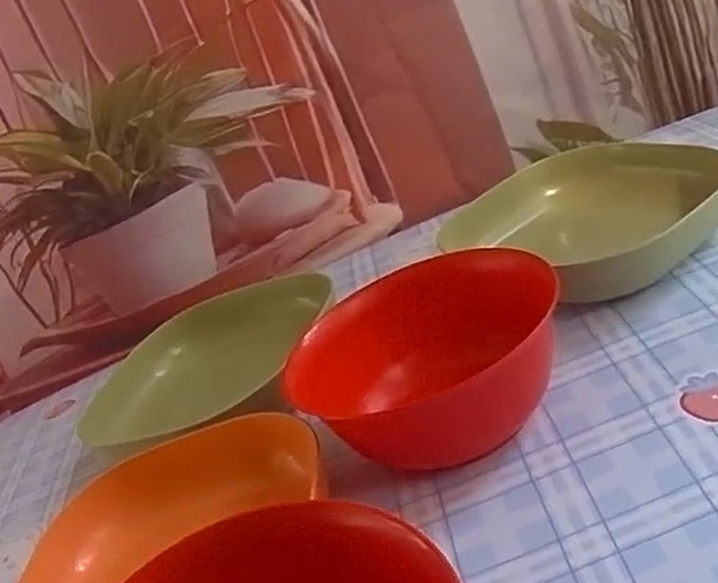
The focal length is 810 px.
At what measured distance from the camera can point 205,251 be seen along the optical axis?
2.431 feet

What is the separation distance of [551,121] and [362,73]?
175mm

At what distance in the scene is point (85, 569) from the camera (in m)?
0.35

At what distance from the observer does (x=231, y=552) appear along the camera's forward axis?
0.19 meters

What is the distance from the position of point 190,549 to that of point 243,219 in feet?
1.86

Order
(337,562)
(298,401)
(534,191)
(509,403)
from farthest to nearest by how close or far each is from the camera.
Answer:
(534,191), (298,401), (509,403), (337,562)

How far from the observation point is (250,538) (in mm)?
187

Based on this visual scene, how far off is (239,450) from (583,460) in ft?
0.49

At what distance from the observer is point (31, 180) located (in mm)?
700

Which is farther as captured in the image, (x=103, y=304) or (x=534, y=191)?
(x=103, y=304)

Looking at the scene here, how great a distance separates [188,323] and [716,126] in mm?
381

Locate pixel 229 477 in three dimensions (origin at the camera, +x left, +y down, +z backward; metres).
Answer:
(0.058, 0.080, -0.357)

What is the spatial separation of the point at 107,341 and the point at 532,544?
1.914 feet

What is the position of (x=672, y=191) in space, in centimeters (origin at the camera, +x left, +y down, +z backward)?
(-17.1, -6.2, -44.0)

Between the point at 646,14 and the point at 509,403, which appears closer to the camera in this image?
the point at 509,403

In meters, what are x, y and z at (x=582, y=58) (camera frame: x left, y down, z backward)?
(-0.192, -0.218, -0.712)

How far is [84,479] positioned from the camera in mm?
456

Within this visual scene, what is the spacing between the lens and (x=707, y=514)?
0.24 meters

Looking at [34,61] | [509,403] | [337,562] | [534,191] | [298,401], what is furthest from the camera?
[34,61]

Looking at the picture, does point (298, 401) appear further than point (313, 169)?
No

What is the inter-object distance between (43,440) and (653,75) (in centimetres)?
59.5

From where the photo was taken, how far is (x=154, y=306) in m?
0.76

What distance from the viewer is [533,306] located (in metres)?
0.33
